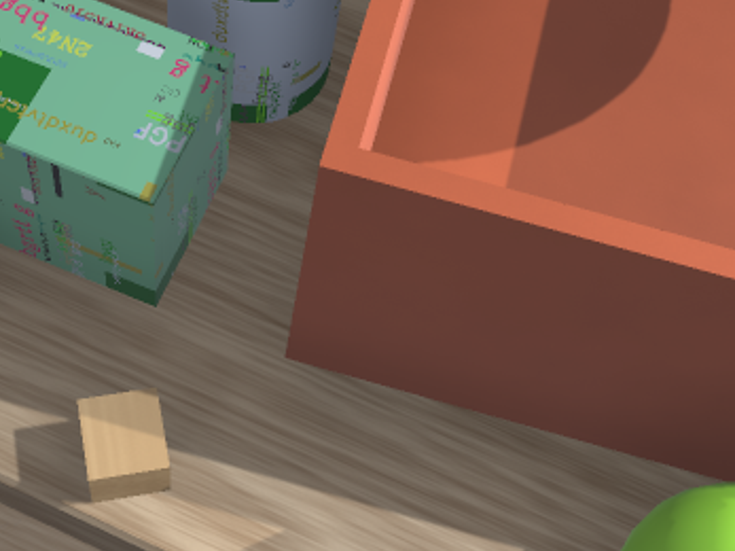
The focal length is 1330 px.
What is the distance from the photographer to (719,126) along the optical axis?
0.509m

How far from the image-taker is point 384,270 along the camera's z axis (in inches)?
14.88

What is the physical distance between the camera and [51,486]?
41.4 cm

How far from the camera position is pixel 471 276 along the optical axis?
0.369 metres

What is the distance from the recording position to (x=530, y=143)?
495 mm

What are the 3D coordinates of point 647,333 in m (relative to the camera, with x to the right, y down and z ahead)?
(0.077, 0.016, 0.374)

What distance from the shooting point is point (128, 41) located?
0.411m

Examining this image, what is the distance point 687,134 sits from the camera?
50.5 centimetres

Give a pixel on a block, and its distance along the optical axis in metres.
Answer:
(123, 446), 0.401 metres

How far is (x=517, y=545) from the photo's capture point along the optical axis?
0.425m

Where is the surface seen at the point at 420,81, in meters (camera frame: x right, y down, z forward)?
(0.020, -0.073, 0.501)
